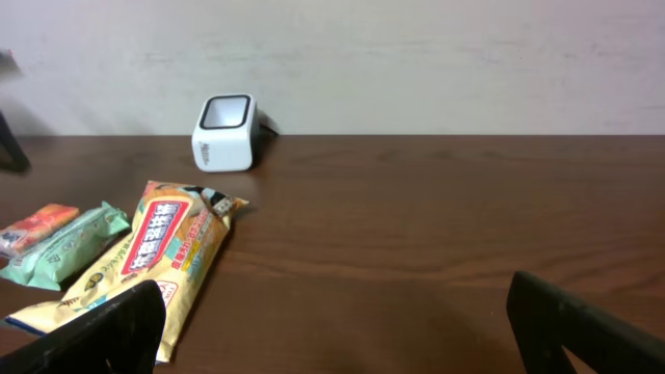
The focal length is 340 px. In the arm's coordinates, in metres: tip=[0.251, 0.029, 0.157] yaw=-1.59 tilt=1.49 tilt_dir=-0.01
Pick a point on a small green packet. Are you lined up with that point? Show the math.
Small green packet: at (56, 258)
Spot straight below the gripper: below the image
Offset right in the image ≈ -0.270 m
Offset up in the image ≈ 0.178 m
Image right, in the arm's axes = (cos(yaw), sin(yaw)) = (cos(-1.59), sin(-1.59)) = (-0.019, -1.000)
Image up, in the arm's axes = (-sin(yaw), cos(yaw)) = (1.000, -0.019)
Move = offset right × image right + offset up × image up = -0.270 × (-0.019, -1.000) + 0.178 × (1.000, -0.019) = (0.183, 0.267) m
Goal = tip + move = (0.251, 0.029) + (0.183, 0.267) = (0.434, 0.296) m
Length of the move = √(0.183² + 0.267²) = 0.324 m
Lined up (within 0.02 m)? 0.324 ≥ 0.02, so no
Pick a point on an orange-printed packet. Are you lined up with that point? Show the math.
Orange-printed packet: at (28, 232)
Spot straight below the gripper: below the image
Offset right in the image ≈ -0.336 m
Offset up in the image ≈ 0.224 m
Image right, in the arm's axes = (cos(yaw), sin(yaw)) = (cos(-1.59), sin(-1.59)) = (-0.019, -1.000)
Image up, in the arm's axes = (-sin(yaw), cos(yaw)) = (1.000, -0.019)
Move = offset right × image right + offset up × image up = -0.336 × (-0.019, -1.000) + 0.224 × (1.000, -0.019) = (0.230, 0.332) m
Goal = tip + move = (0.251, 0.029) + (0.230, 0.332) = (0.481, 0.361) m
Length of the move = √(0.230² + 0.332²) = 0.404 m
Lined up (within 0.02 m)? 0.404 ≥ 0.02, so no
